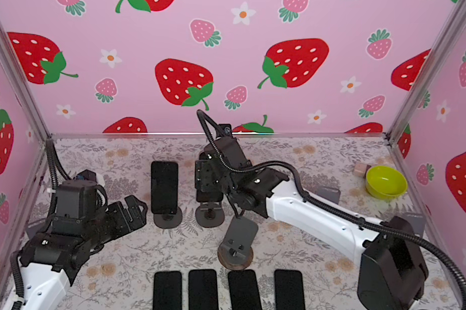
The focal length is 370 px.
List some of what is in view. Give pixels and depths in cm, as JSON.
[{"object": "small pink white block", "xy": [359, 168], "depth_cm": 112.2}, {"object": "black phone", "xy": [165, 175], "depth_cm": 95.5}]
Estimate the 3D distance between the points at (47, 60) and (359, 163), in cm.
98.7
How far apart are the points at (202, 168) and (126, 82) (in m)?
0.48
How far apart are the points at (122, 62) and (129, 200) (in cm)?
52.0
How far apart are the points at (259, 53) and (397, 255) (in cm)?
69.3
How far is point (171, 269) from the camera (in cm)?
94.0
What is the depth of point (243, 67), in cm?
108.1
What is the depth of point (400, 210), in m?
1.05
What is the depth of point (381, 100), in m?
1.17
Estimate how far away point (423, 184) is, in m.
1.12
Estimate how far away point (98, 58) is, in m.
1.05
